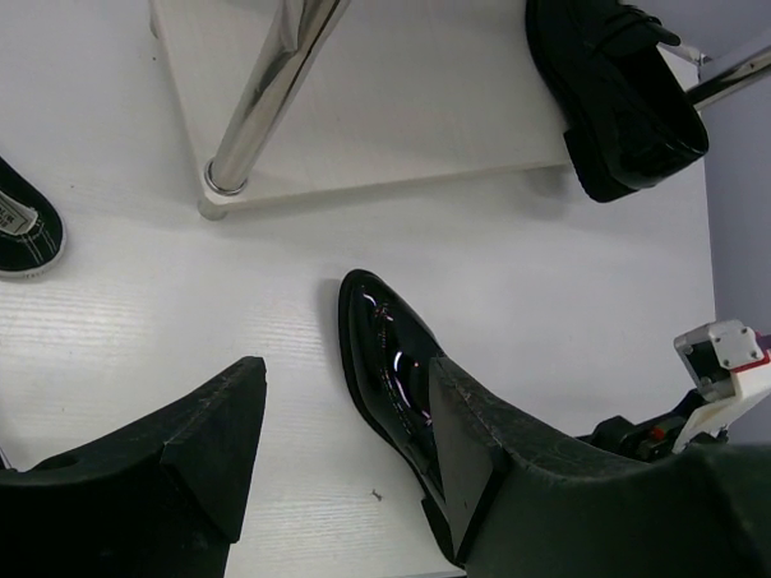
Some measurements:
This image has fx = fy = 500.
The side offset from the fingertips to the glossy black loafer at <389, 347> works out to 2.5 cm right.
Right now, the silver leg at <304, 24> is 14.2 cm from the gripper tips.
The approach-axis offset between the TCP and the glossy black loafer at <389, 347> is 15.0 cm.
